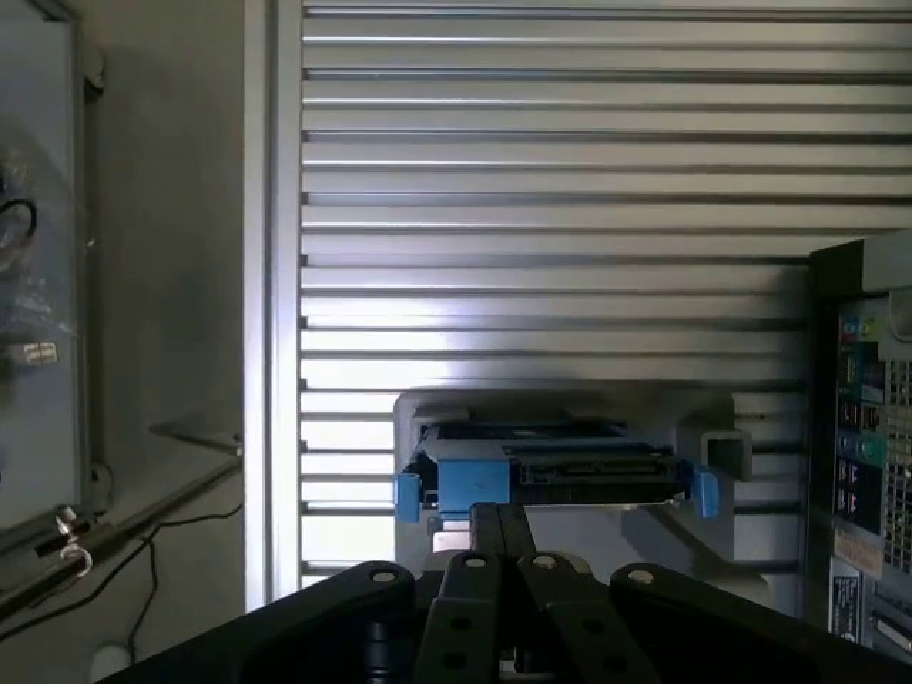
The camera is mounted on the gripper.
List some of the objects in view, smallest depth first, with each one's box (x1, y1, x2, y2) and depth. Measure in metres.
- black desktop computer: [804, 231, 912, 664]; 0.321 m
- clear plastic bag: [0, 118, 77, 341]; 1.051 m

